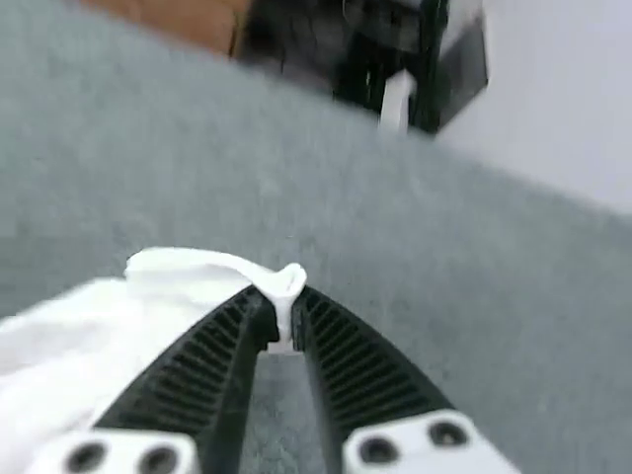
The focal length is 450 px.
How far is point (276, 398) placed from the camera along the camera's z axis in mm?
299

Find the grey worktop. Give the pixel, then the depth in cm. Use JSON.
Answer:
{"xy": [464, 257], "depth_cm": 39.3}

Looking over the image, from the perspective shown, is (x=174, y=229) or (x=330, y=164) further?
(x=330, y=164)

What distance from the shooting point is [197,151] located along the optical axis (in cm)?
35.2

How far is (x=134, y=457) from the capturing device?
7.2 centimetres

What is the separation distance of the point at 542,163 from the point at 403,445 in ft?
2.675

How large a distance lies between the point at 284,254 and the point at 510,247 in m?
0.214

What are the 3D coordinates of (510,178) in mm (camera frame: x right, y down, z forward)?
(196, -52, 443)

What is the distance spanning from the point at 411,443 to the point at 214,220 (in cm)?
27.9

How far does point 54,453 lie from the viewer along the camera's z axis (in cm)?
7.2

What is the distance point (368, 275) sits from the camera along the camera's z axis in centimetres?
35.7

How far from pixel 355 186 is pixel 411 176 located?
59mm

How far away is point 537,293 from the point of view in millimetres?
401

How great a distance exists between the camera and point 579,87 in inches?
29.21

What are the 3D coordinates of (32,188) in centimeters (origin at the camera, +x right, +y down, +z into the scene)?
(-18.9, -2.9, 30.6)

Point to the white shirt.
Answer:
[119,327]

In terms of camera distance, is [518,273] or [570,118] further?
[570,118]

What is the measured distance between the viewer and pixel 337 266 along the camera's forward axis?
1.152ft

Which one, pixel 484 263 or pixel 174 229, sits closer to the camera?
pixel 174 229
